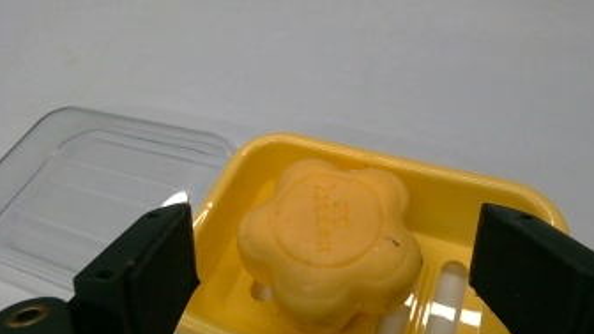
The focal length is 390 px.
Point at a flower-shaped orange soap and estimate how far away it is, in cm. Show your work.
Pixel: (333, 242)
Opposite edges: (247, 271), (405, 213)
Size in pixels = √((405 − 247)² + (271 − 213)²) = 168 px
Actual size ≈ 5.8 cm
Distance from the camera = focal length × actual size / size in pixels = 390 × 5.8 / 168 = 13.5 cm
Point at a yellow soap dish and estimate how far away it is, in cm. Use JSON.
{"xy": [472, 200], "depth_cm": 14.6}
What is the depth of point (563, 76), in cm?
21.5
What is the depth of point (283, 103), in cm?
23.2
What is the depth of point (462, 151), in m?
0.196
